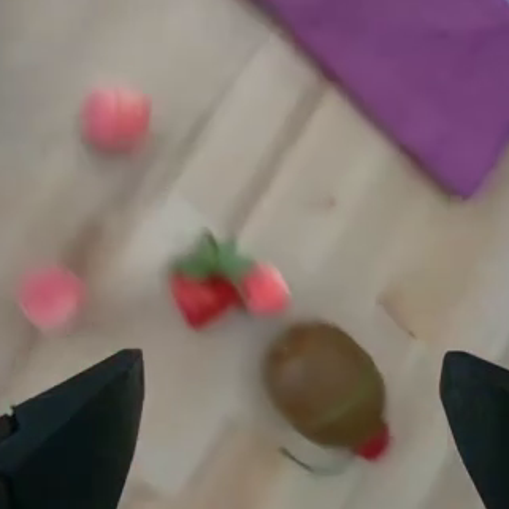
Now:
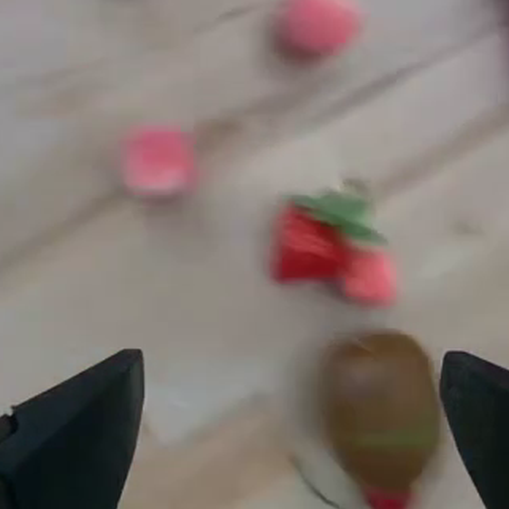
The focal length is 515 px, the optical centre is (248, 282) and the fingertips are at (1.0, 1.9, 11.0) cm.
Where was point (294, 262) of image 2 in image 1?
[198, 314]
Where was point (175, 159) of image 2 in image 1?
[63, 287]
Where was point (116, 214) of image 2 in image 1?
[45, 346]
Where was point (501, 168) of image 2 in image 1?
[330, 141]
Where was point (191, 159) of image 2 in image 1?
[75, 280]
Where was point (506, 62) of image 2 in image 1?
[291, 53]
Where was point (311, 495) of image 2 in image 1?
[309, 473]
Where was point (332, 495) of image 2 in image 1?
[325, 463]
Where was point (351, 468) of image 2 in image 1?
[328, 441]
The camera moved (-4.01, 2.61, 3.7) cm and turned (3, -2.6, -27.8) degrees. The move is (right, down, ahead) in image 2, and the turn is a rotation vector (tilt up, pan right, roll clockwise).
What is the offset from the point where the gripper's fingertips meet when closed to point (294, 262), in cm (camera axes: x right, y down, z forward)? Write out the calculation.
Same point in image 1: (198, 314)
Lens distortion: small
Corrected for the turn = (198, 314) rotated by (-3, 2.6, 27.8) degrees = (205, 318)
Shift in x = 205 − 294 = -89 px
Pixels from centre = 205 − 248 = -43 px
Depth = (focal length × move right − pixels from centre × move ahead) ÷ shift = (515 × (-4.01) − (-43) × 3.7) ÷ (-89) = (-2065.15 − (-159.1)) ÷ (-89) = -1906.05 ÷ (-89) = 21.4 cm
Right of the camera = (x − centre x) × depth ÷ focal length = (294 − 248) × 21.4 ÷ 515 = 1.9 cm
Down from the camera = (y − centre y) × depth ÷ focal length = (262 − 282) × 21.4 ÷ 515 = -0.8 cm
From the fingertips = (right, down, depth) − fingertips = (1.9, -0.8, 21.4) − (1.0, 1.9, 11.0) = (0.9, -2.7, 10.4) cm
Is that point where the fingertips would close? no
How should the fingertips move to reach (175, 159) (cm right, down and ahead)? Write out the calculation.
Same point in image 1: (63, 287)
Lens distortion: small
Corrected for the turn = (63, 287) rotated by (-3, 2.6, 27.8) degrees = (101, 233)
Shift in x = 101 − 175 = -74 px
Pixels from centre = 101 − 248 = -147 px
Depth = (focal length × move right − pixels from centre × move ahead) ÷ shift = (515 × (-4.01) − (-147) × 3.7) ÷ (-74) = (-2065.15 − (-543.9)) ÷ (-74) = -1521.25 ÷ (-74) = 20.6 cm
Right of the camera = (x − centre x) × depth ÷ focal length = (175 − 248) × 20.6 ÷ 515 = -2.9 cm
Down from the camera = (y − centre y) × depth ÷ focal length = (159 − 282) × 20.6 ÷ 515 = -4.9 cm
From the fingertips = (right, down, depth) − fingertips = (-2.9, -4.9, 20.6) − (1.0, 1.9, 11.0) = (-3.9, -6.8, 9.6) cm
Is that point where the fingertips would close? no
